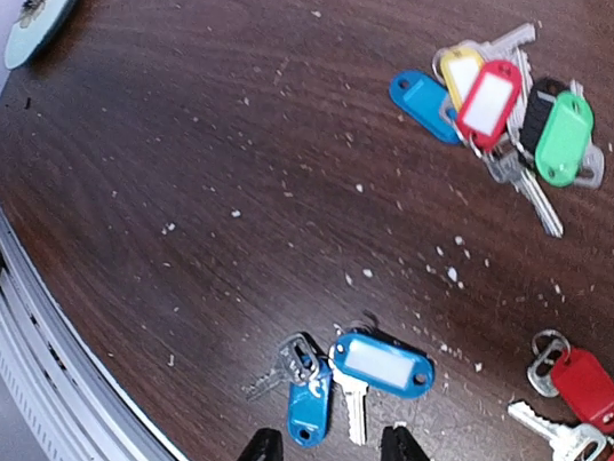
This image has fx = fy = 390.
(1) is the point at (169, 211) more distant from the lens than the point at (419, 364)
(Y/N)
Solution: Y.
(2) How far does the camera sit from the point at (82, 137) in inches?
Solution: ~11.7 inches.
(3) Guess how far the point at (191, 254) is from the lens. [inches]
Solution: ~9.0 inches.
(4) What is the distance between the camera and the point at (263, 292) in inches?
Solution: ~8.0 inches.
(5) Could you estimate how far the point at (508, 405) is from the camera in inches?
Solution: ~5.7 inches.
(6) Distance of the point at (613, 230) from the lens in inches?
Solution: ~5.4 inches.
